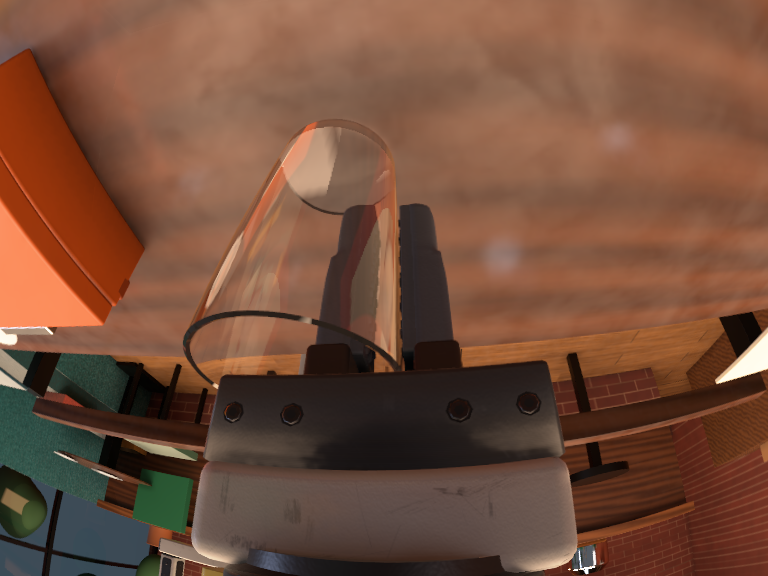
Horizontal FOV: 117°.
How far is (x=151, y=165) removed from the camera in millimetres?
154

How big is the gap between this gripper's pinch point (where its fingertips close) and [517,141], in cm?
7.2

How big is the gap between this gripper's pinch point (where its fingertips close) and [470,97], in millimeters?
62

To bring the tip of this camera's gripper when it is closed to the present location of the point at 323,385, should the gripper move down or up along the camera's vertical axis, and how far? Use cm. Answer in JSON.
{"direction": "down", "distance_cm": 4.1}

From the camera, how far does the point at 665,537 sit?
2.578 m

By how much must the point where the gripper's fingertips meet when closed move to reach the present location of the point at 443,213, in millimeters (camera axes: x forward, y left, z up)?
(51, -27, 14)

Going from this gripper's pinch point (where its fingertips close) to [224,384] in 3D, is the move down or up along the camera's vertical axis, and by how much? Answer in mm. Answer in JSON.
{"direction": "down", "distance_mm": 43}

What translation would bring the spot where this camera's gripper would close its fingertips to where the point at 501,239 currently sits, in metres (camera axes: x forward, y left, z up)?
(0.063, -0.060, 0.004)

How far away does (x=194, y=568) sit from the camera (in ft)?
9.999

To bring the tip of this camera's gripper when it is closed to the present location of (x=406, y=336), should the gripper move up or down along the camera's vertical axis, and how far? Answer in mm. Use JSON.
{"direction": "down", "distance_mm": 33}

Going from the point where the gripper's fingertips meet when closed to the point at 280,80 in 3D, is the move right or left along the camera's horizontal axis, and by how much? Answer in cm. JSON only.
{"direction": "left", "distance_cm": 4.2}

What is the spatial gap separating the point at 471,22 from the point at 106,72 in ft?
0.500

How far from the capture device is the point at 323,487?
58 millimetres

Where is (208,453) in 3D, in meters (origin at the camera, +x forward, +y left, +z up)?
(0.064, 0.035, -0.033)

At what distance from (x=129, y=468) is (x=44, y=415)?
1.673m

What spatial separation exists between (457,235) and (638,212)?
4.09 inches

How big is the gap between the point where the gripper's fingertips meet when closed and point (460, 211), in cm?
6.3

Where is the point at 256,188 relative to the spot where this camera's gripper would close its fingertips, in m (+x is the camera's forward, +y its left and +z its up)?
(0.040, 0.062, 0.026)

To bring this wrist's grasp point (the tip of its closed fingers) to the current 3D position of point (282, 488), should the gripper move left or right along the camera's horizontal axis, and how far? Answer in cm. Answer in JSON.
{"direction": "left", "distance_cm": 1.9}

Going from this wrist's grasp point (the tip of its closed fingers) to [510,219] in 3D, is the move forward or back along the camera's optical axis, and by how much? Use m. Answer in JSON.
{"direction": "forward", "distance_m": 0.052}
